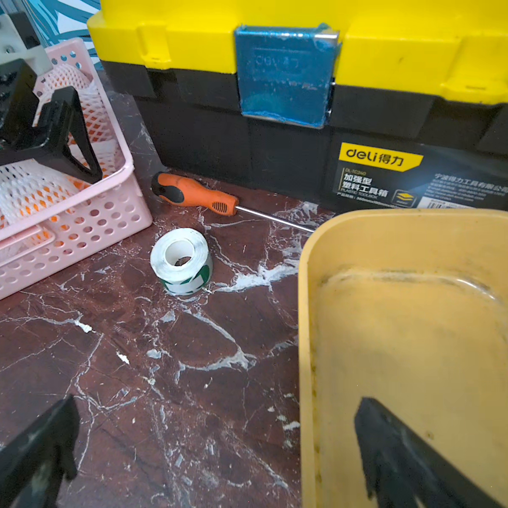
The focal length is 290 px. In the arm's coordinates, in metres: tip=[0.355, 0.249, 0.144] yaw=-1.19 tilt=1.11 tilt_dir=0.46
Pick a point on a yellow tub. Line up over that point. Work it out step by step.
Yellow tub: pixel (465, 314)
Spot straight below the gripper: (243, 448)
Gap right in the image ≈ 0.170 m
Gap up in the image ≈ 0.076 m
Image right, in the arm's axes = (cos(yaw), sin(yaw)) = (cos(-1.19), sin(-1.19)) = (0.372, -0.928)
Image up, in the arm's axes = (-sin(yaw), cos(yaw)) = (0.928, 0.372)
Move = gap right × image right + gap up × image up = 0.170 × (0.372, -0.928) + 0.076 × (0.928, 0.372) = (0.134, -0.129) m
Target = tip + move = (0.355, 0.249) + (0.134, -0.129) = (0.489, 0.120) m
Length of the move = √(0.134² + (-0.129)²) = 0.186 m
Lined up before the move (within 0.02 m)? 0.186 ≥ 0.02, so no
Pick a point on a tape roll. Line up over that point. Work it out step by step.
Tape roll: pixel (183, 244)
Spot straight below the gripper: (243, 448)
Gap right in the image ≈ -0.047 m
Gap up in the image ≈ 0.147 m
Image right, in the arm's axes = (cos(yaw), sin(yaw)) = (cos(-1.19), sin(-1.19)) = (0.372, -0.928)
Image up, in the arm's axes = (-sin(yaw), cos(yaw)) = (0.928, 0.372)
Move = gap right × image right + gap up × image up = -0.047 × (0.372, -0.928) + 0.147 × (0.928, 0.372) = (0.119, 0.098) m
Target = tip + move = (0.355, 0.249) + (0.119, 0.098) = (0.474, 0.347) m
Length of the move = √(0.119² + 0.098²) = 0.154 m
Lined up before the move (within 0.02 m)? 0.154 ≥ 0.02, so no
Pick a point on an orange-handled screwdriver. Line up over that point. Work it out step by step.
Orange-handled screwdriver: pixel (177, 189)
Spot straight below the gripper: (243, 448)
Gap right in the image ≈ -0.058 m
Gap up in the image ≈ 0.214 m
Image right, in the arm's axes = (cos(yaw), sin(yaw)) = (cos(-1.19), sin(-1.19)) = (0.372, -0.928)
Image up, in the arm's axes = (-sin(yaw), cos(yaw)) = (0.928, 0.372)
Move = gap right × image right + gap up × image up = -0.058 × (0.372, -0.928) + 0.214 × (0.928, 0.372) = (0.177, 0.133) m
Target = tip + move = (0.355, 0.249) + (0.177, 0.133) = (0.532, 0.382) m
Length of the move = √(0.177² + 0.133²) = 0.221 m
Lined up before the move (within 0.02 m)? 0.221 ≥ 0.02, so no
